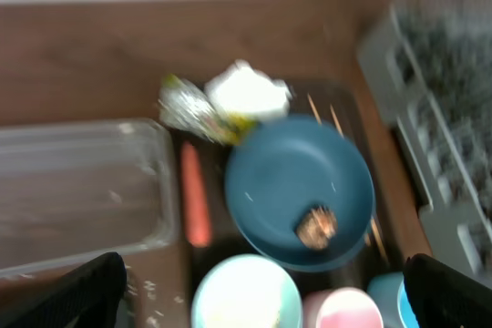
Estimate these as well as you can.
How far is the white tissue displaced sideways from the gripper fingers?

3.4 centimetres to the left

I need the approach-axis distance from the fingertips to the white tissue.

35.9 centimetres

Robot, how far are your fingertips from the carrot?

27.9 centimetres

